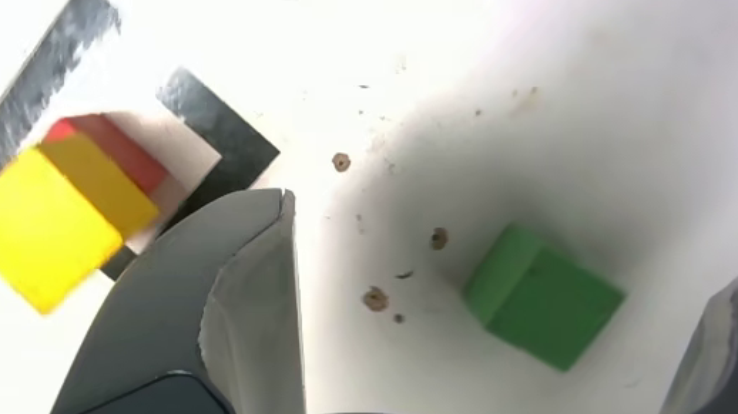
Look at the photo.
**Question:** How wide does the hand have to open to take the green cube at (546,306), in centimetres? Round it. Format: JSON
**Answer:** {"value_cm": 5}

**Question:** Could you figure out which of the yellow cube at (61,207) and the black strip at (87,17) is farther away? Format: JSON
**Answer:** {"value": "black strip"}

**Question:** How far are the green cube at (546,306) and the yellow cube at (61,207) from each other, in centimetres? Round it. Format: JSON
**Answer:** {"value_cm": 18}

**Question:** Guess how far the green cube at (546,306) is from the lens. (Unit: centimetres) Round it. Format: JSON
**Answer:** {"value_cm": 21}

